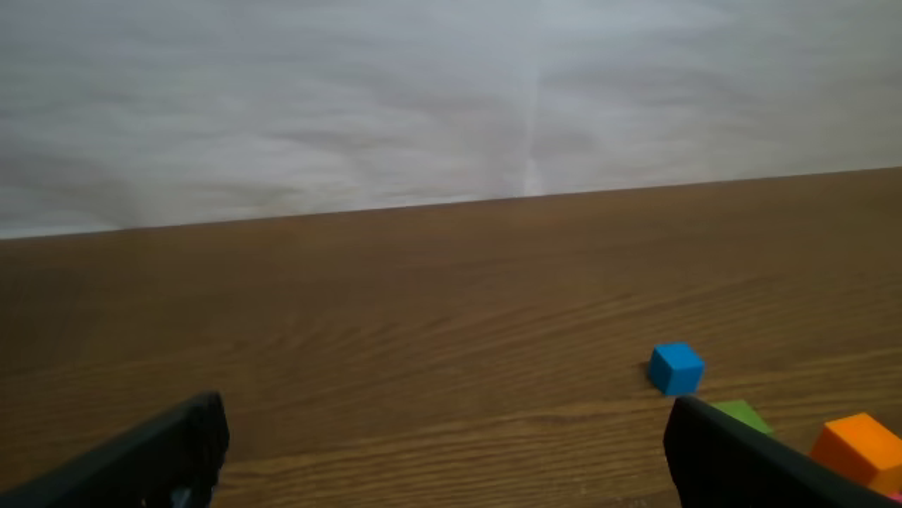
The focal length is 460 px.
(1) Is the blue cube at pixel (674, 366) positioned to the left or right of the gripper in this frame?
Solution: right
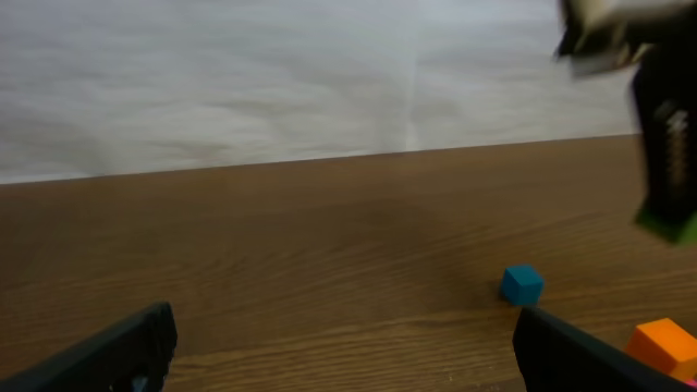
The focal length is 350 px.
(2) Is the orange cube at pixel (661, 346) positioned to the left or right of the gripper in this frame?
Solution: right
